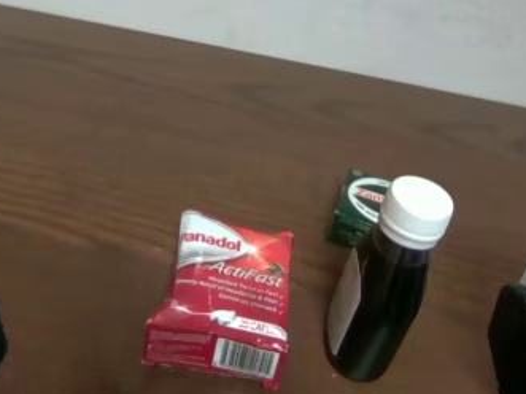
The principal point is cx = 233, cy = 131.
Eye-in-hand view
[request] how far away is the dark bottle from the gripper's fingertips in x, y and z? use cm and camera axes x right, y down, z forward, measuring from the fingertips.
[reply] (6.9, 3.9, 14.5)
